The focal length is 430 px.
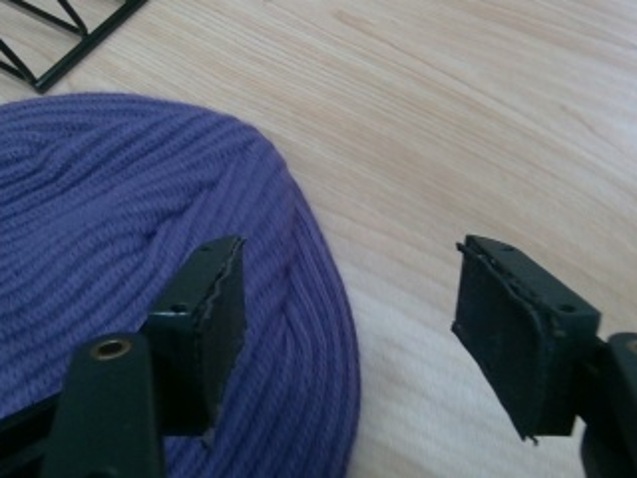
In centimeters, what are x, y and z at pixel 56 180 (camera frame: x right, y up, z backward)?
(-9.8, 2.2, -16.0)

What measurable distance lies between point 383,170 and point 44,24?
175 mm

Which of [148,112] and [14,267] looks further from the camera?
[148,112]

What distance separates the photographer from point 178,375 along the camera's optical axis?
0.229 feet

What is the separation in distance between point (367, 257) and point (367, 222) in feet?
0.049

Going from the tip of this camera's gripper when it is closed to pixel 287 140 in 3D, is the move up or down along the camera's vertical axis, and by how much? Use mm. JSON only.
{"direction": "up", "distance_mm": 48}

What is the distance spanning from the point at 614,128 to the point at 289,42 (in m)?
0.152

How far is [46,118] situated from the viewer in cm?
16.7

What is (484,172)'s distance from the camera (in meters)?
0.180

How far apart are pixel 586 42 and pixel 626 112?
4.4cm

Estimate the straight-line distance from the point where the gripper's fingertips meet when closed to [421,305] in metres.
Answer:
0.055

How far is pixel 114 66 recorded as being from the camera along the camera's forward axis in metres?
0.194

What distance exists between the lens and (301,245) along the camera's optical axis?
0.513ft

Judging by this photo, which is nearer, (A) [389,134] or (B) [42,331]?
(B) [42,331]

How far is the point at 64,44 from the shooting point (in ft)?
0.648

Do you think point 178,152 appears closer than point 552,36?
Yes

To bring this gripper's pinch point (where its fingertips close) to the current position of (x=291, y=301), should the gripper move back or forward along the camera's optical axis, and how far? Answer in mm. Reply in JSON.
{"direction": "forward", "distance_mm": 29}

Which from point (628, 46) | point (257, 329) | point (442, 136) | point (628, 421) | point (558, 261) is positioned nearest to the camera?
point (628, 421)

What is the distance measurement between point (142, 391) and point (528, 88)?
0.207 meters

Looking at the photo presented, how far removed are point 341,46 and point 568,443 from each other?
0.184 metres

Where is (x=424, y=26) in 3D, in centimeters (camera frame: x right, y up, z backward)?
(5.2, 10.5, -21.3)

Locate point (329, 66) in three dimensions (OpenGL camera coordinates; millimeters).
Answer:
(5, 79, -199)

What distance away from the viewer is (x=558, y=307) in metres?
0.070

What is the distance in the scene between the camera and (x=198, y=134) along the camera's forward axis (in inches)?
6.71

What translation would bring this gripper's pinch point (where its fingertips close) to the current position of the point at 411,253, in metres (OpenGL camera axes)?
(0.027, 0.001, -0.051)

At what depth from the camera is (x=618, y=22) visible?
220 mm

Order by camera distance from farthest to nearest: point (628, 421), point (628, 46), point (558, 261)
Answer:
point (628, 46)
point (558, 261)
point (628, 421)
